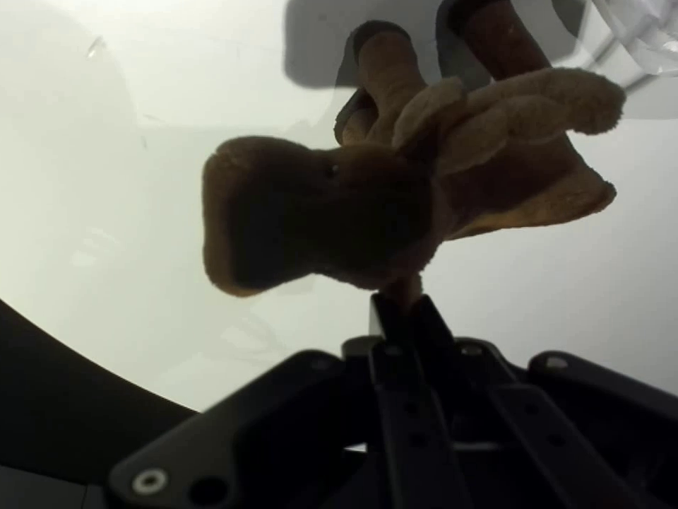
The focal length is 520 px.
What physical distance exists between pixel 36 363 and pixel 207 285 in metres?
1.33

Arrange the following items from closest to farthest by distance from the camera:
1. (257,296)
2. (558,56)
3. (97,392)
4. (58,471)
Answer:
1. (558,56)
2. (257,296)
3. (97,392)
4. (58,471)

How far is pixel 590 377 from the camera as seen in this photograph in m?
0.12

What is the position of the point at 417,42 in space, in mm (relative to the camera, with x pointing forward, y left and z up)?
(286, -43, 116)

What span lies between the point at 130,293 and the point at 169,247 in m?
0.06

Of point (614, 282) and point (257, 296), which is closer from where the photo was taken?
point (257, 296)

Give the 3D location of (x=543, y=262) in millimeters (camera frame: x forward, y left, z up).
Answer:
(417, -160, -6)

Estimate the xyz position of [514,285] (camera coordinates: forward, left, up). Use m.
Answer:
(0.430, -0.142, -0.026)

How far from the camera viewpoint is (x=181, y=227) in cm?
35.1

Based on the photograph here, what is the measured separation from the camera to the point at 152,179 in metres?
0.32

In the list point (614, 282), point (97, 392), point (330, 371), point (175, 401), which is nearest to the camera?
point (330, 371)

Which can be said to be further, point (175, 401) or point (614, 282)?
point (175, 401)

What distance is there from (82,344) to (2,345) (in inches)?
47.34

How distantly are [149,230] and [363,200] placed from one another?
25.7cm

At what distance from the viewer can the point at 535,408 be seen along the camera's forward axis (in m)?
0.10

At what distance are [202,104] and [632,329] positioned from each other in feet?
1.41

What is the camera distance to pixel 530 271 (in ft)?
1.38

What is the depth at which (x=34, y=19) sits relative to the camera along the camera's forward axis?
253 millimetres

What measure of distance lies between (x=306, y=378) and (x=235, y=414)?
0.02m

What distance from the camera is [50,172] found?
310 mm

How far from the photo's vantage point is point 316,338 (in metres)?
0.45

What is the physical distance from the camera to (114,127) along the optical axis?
0.972 ft

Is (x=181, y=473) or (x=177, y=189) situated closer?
(x=181, y=473)
